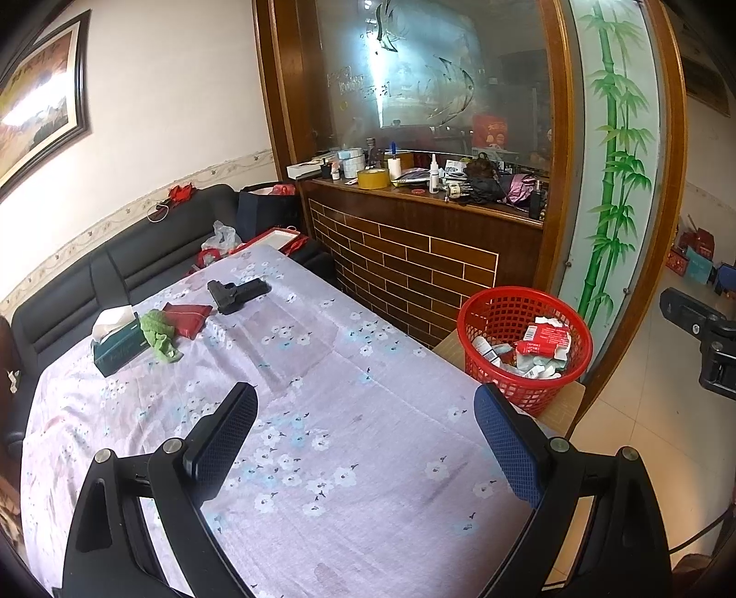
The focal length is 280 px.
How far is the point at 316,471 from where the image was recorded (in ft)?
0.871

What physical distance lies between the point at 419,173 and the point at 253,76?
1500mm

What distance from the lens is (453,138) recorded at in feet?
2.361

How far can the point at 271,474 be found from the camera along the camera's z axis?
0.864 feet

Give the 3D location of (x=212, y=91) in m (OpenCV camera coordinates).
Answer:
(-0.958, -1.334, 1.180)

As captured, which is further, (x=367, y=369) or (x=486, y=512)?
(x=367, y=369)

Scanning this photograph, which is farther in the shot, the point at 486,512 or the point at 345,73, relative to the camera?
the point at 345,73

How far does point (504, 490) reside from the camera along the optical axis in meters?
0.215

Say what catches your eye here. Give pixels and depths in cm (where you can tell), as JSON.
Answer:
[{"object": "crumpled green rag", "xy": [159, 334], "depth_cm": 43.2}, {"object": "tissue box", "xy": [117, 341]}, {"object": "wooden stool", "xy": [564, 405], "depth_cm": 41.5}, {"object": "flowered tablecloth", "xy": [350, 414], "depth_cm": 32.3}, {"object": "red pouch", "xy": [189, 318], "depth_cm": 49.2}, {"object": "red basket", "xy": [525, 341], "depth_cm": 39.2}]

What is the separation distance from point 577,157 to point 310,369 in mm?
676

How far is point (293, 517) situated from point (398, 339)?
28.0 centimetres

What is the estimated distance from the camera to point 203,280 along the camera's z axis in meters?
0.654

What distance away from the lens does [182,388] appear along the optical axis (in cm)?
36.8

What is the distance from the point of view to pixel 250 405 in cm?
9.9

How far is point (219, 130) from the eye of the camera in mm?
1341

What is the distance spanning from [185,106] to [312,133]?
0.892 meters

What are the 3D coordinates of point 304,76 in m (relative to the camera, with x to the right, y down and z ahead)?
(-0.313, -1.161, 1.053)

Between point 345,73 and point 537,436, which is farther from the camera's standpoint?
point 345,73
